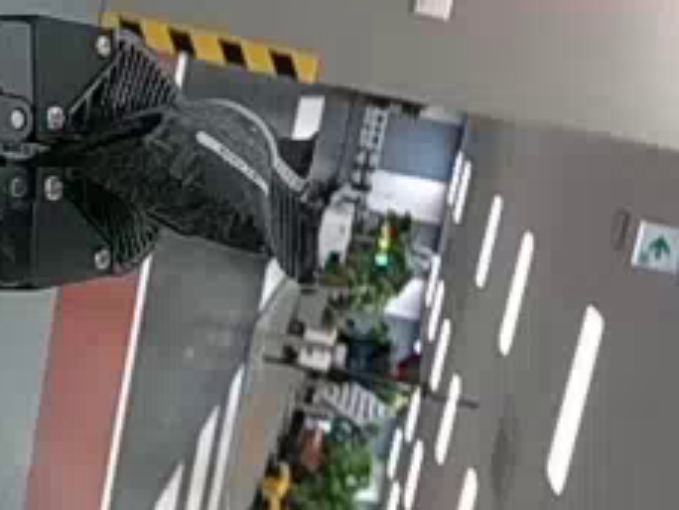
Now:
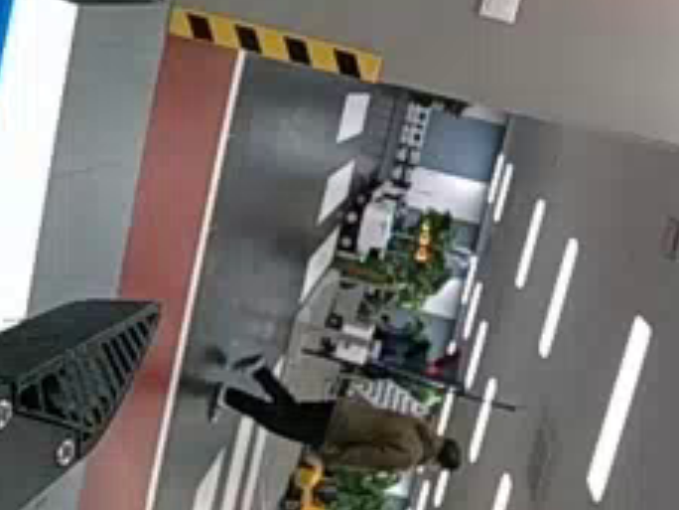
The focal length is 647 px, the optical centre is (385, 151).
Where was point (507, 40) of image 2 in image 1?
[443, 36]
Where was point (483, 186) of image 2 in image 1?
[443, 186]
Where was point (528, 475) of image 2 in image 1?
[492, 473]
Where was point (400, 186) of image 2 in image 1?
[360, 189]
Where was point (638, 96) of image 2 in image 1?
[573, 89]
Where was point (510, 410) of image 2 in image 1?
[473, 407]
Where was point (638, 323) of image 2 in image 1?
[591, 316]
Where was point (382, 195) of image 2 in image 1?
[341, 198]
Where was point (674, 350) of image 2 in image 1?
[625, 340]
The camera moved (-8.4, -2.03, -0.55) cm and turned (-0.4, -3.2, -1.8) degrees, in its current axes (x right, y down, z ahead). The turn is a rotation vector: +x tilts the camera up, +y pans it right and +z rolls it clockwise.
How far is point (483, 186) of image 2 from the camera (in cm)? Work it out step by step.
In image 1: (443, 186)
Lens distortion: small
Corrected for the turn = (443, 186) rotated by (0.4, 3.2, 1.8) degrees = (479, 184)
Disparity in x = 479 - 483 = -4 px, too small to triangulate
Depth ≈ 756.7 cm
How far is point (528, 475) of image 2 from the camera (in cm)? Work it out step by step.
In image 1: (492, 473)
Lens distortion: small
Corrected for the turn = (492, 473) rotated by (0.4, 3.2, 1.8) degrees = (519, 474)
Disparity in x = 519 - 528 = -9 px, too small to triangulate
Depth ≈ 550.2 cm
